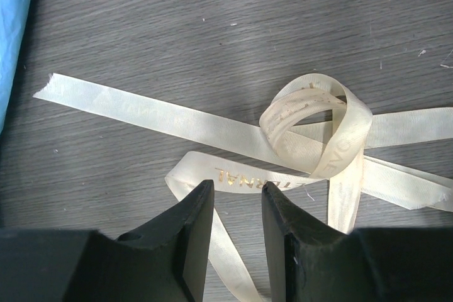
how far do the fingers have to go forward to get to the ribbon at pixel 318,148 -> 4.7 cm
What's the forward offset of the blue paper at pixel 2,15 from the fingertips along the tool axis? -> 10.5 cm
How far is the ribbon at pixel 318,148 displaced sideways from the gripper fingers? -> 5.9 cm to the right
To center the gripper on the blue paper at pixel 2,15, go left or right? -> left
